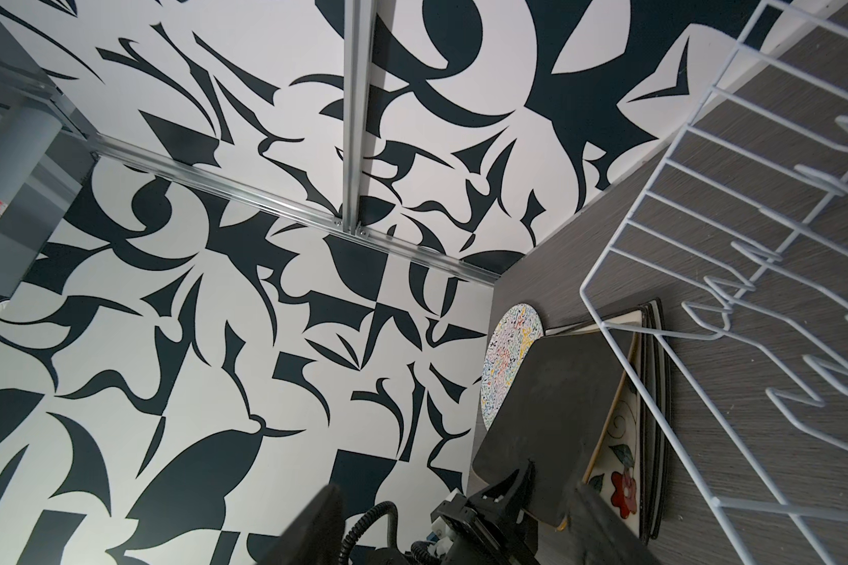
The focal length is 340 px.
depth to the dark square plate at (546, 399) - 42.4 cm
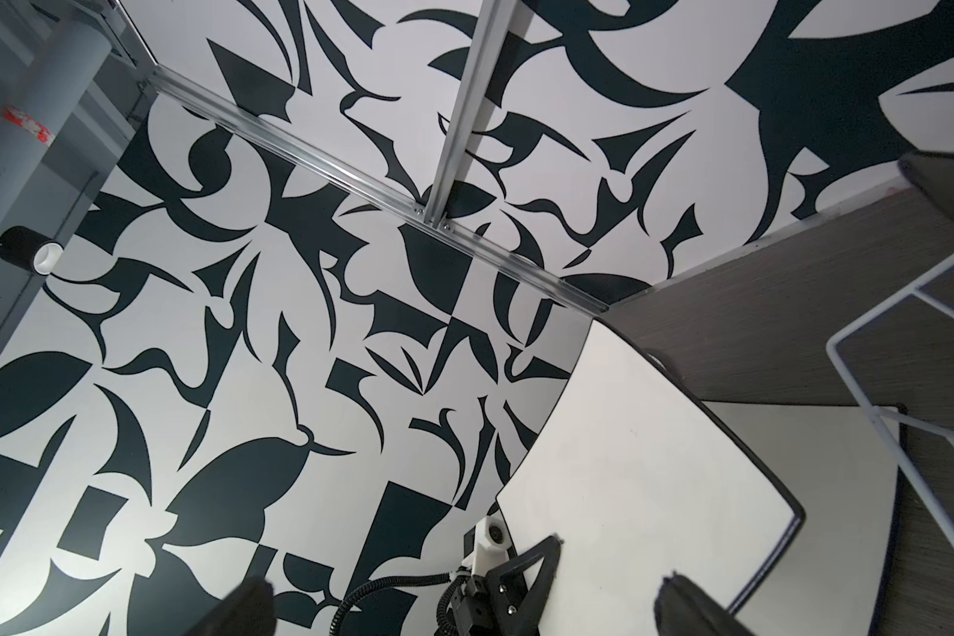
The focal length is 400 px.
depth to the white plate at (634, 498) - 28.6 cm
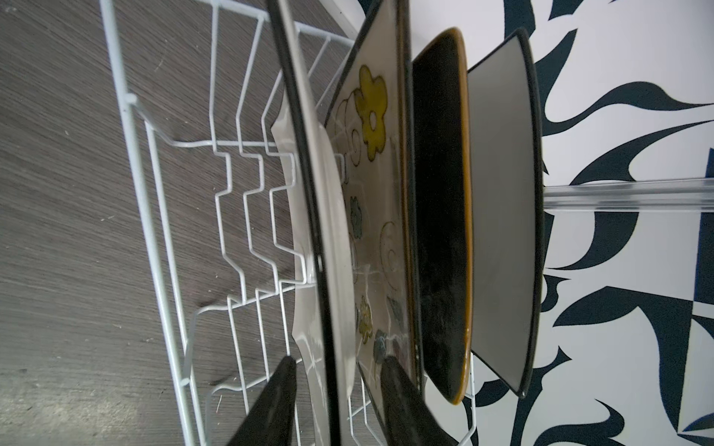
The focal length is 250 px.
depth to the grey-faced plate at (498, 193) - 17.1 cm
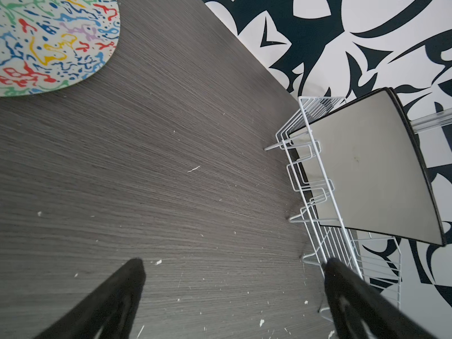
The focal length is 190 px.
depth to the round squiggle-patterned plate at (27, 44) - 17.5 cm
